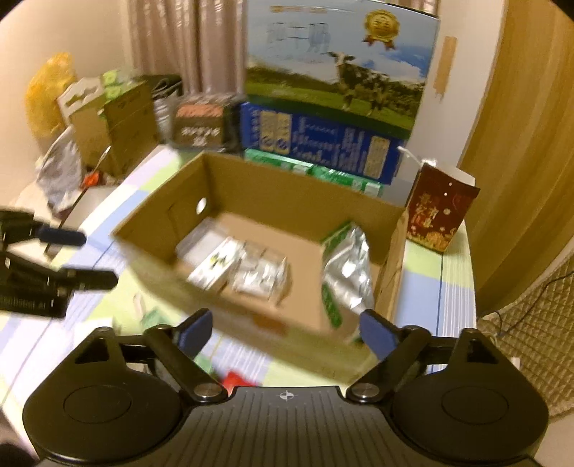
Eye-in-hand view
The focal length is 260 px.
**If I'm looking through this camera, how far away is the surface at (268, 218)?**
46.1 cm

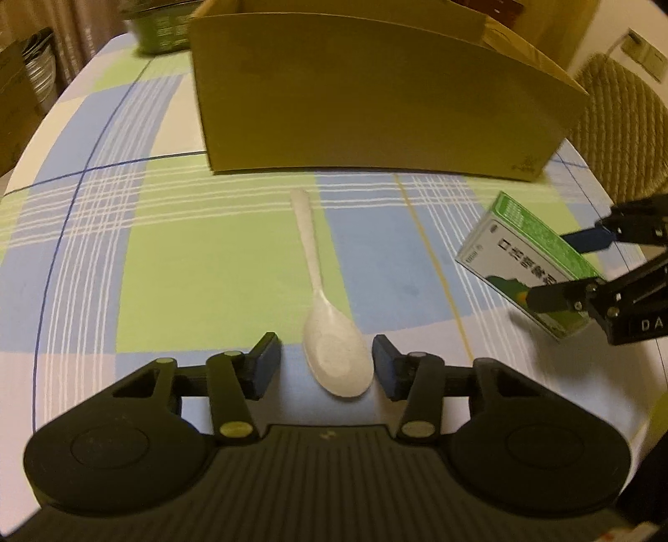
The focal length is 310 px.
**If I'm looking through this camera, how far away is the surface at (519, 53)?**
25.0 cm

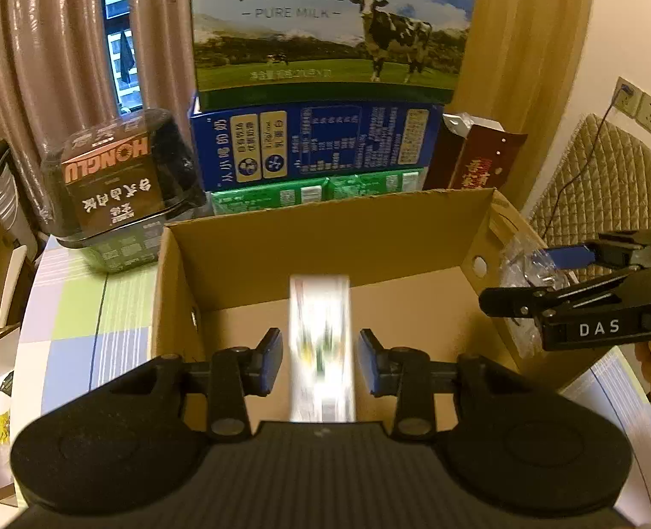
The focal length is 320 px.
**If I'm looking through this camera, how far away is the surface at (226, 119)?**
26.7 cm

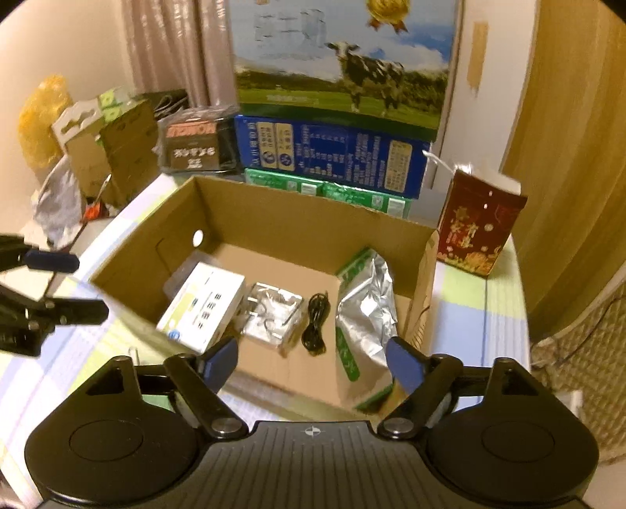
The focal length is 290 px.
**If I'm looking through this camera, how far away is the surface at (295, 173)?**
42.2 cm

